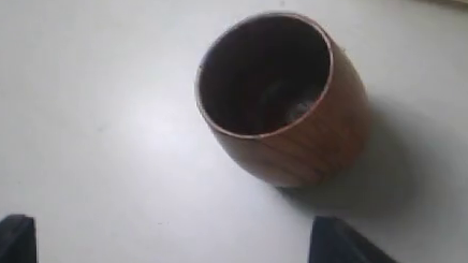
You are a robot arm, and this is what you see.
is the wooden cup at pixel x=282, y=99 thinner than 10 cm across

Yep

